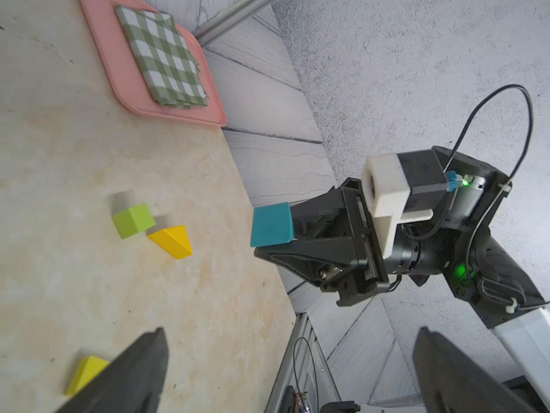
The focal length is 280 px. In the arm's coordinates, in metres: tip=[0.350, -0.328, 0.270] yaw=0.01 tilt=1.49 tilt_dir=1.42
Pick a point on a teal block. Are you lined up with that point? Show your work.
Teal block: pixel (272, 222)
Where the gripper would land if it went straight down: left of the image
Gap right in the image ≈ 0.042 m
Gap up in the image ≈ 0.104 m
Image right, in the arm's axes = (cos(yaw), sin(yaw)) = (cos(0.01), sin(0.01)) = (1.000, 0.010)
Image up, in the arm's axes = (-sin(yaw), cos(yaw)) = (-0.010, 1.000)
Move = gap right · image right + gap up · image up = 0.042 · (1.000, 0.010) + 0.104 · (-0.010, 1.000) = (0.041, 0.104) m
Target = tip + move = (0.350, -0.328) + (0.041, 0.104) = (0.391, -0.224) m
Length of the move = √(0.041² + 0.104²) = 0.112 m
Lined up (within 0.02 m)? 0.112 ≥ 0.02, so no
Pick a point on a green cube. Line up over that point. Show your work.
Green cube: pixel (134, 220)
Where the gripper would land if it went straight down: left of the image
Gap right in the image ≈ 0.037 m
Gap up in the image ≈ 0.192 m
Image right, in the arm's axes = (cos(yaw), sin(yaw)) = (cos(0.01), sin(0.01)) = (1.000, 0.010)
Image up, in the arm's axes = (-sin(yaw), cos(yaw)) = (-0.010, 1.000)
Move = gap right · image right + gap up · image up = 0.037 · (1.000, 0.010) + 0.192 · (-0.010, 1.000) = (0.035, 0.192) m
Target = tip + move = (0.350, -0.328) + (0.035, 0.192) = (0.385, -0.136) m
Length of the move = √(0.035² + 0.192²) = 0.195 m
Lined up to begin with (within 0.02 m)? 0.195 ≥ 0.02, so no
